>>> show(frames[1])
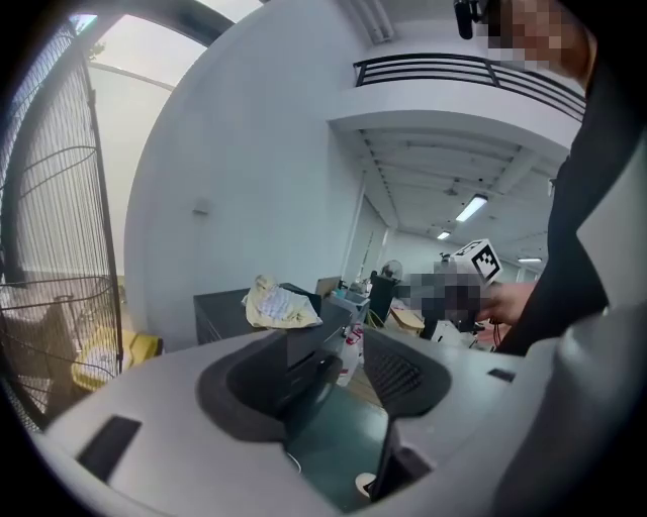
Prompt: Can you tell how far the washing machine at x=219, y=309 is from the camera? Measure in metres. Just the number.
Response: 0.504

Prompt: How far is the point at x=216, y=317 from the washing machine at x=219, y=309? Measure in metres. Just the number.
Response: 0.058

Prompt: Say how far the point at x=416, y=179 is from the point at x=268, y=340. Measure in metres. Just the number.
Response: 3.021

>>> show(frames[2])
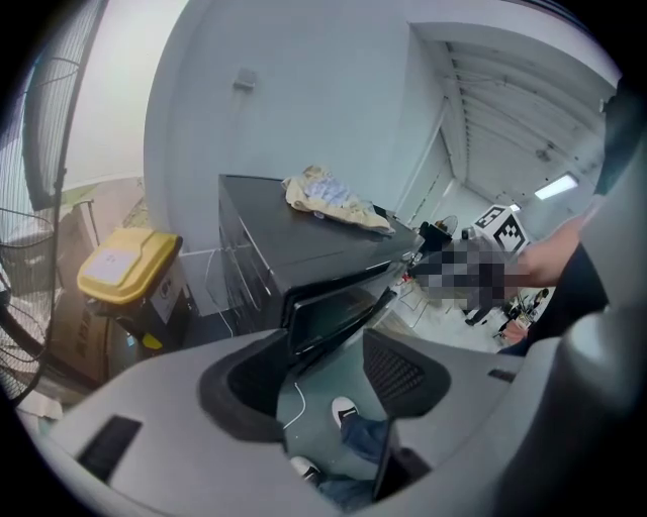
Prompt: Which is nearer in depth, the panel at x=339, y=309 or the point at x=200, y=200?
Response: panel at x=339, y=309

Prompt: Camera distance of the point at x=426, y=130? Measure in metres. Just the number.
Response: 1.253

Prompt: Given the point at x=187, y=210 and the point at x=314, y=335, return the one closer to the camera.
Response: point at x=314, y=335

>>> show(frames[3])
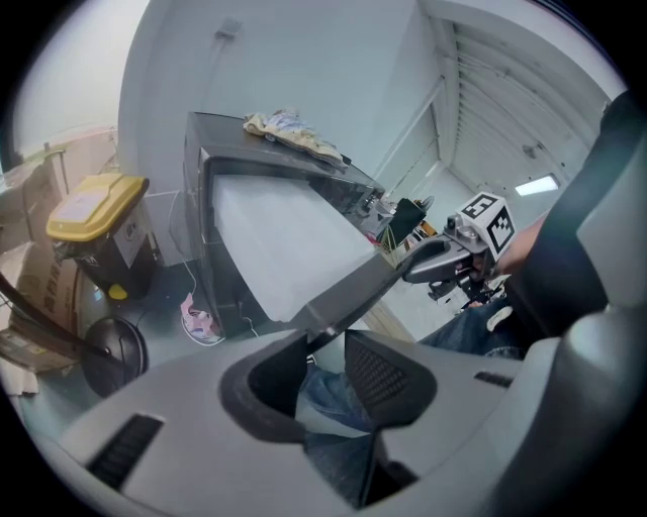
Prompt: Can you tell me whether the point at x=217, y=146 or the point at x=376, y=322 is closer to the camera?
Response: point at x=217, y=146

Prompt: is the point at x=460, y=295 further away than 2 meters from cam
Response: yep

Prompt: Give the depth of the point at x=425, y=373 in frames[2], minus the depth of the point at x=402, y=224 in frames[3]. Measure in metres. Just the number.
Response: -2.455

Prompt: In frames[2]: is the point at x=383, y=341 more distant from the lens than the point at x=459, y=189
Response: nope

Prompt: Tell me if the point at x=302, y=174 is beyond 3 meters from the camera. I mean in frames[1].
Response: nope

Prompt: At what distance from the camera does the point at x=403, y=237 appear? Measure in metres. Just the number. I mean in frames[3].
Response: 2.591

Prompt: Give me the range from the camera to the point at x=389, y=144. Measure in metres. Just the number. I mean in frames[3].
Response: 1.495

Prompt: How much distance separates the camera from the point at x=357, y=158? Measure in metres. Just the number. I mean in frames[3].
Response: 1.396

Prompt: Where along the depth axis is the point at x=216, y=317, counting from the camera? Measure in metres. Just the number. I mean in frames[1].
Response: 0.452

